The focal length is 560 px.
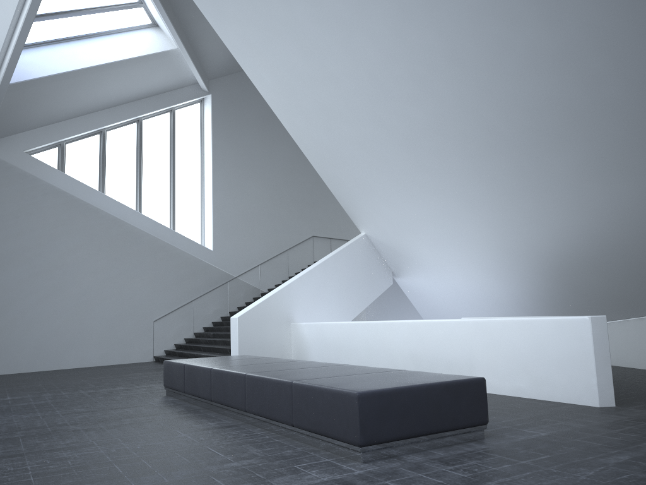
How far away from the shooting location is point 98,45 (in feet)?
52.8

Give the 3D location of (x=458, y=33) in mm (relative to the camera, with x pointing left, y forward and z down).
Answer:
(-1942, 7992, -2987)

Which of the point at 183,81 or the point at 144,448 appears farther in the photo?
the point at 183,81

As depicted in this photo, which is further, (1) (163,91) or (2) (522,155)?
(1) (163,91)

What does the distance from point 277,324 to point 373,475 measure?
30.3 ft

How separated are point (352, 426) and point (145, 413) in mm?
3971

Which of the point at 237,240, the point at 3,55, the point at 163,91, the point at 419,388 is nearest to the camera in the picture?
the point at 419,388

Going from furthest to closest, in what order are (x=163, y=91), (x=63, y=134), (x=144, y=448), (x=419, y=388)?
(x=163, y=91)
(x=63, y=134)
(x=144, y=448)
(x=419, y=388)

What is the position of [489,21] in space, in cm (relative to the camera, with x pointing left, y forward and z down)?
(-222, 746, -295)

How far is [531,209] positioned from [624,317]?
3.16 m

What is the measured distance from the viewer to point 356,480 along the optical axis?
13.3 feet

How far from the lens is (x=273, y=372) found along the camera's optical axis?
255 inches

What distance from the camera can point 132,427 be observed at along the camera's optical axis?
21.3 feet

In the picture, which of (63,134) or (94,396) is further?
(63,134)

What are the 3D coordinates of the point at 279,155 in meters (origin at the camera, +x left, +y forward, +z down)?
(1.78, 23.04, -3.60)

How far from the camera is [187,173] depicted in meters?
20.4

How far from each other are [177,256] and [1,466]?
47.0ft

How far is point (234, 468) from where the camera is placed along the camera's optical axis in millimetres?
4531

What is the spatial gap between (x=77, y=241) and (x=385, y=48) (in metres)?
11.4

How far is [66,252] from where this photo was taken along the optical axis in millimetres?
16247

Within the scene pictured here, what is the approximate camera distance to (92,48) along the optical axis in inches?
627

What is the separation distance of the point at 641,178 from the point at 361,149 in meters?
6.26

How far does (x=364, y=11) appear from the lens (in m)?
8.93
